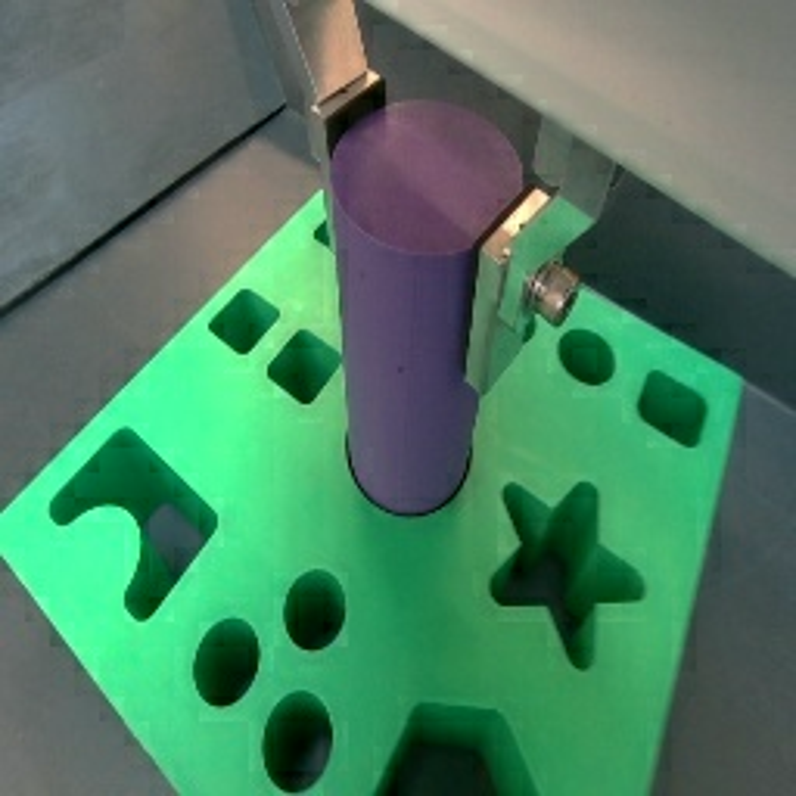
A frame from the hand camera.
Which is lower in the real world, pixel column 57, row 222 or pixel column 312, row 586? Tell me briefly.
It's pixel column 57, row 222.

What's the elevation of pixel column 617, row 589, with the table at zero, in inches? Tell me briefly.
It's 1.4 inches up.

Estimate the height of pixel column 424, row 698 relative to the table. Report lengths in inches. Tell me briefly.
It's 1.9 inches up.

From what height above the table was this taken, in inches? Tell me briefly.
The camera is at 8.4 inches.

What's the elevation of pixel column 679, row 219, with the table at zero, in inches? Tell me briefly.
Its height is 2.1 inches.

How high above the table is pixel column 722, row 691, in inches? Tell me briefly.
Its height is 0.0 inches.

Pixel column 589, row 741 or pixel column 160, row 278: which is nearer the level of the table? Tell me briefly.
Pixel column 160, row 278 is lower.

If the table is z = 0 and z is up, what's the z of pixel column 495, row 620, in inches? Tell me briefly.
Its height is 1.9 inches.

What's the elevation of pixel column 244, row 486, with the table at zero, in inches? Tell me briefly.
It's 1.9 inches up.

